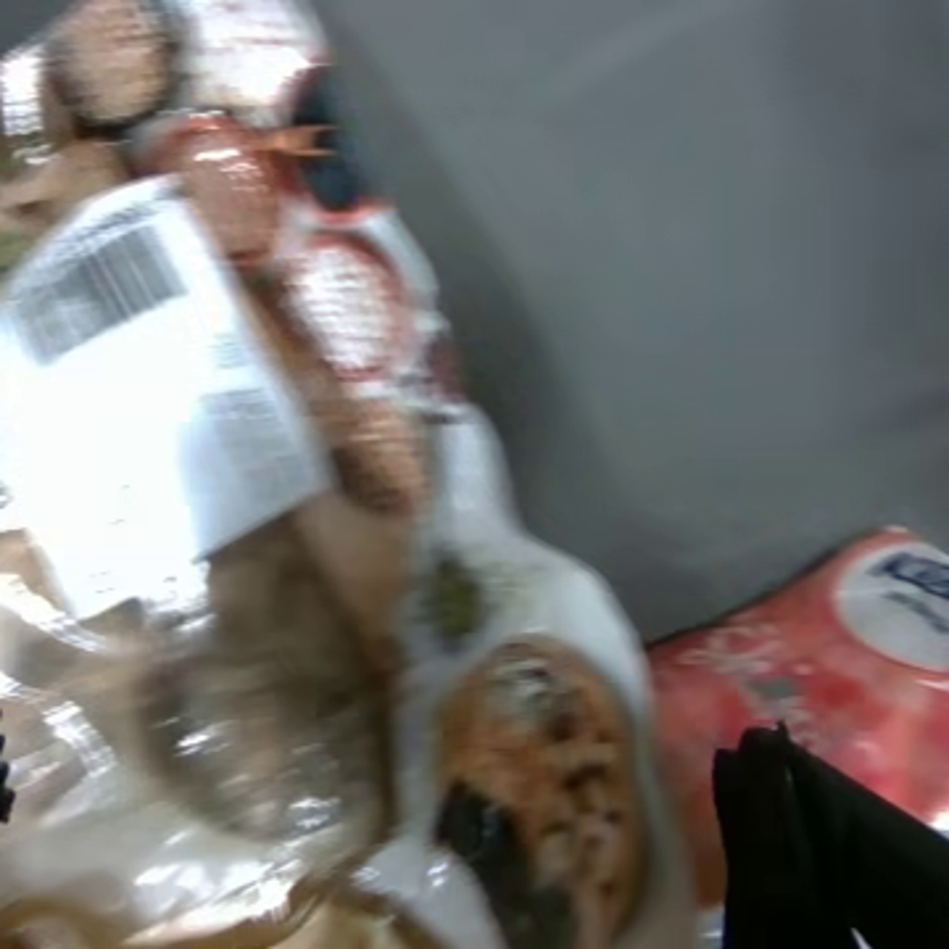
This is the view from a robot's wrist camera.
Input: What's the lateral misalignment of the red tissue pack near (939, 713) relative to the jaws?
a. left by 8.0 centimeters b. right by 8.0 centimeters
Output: b.
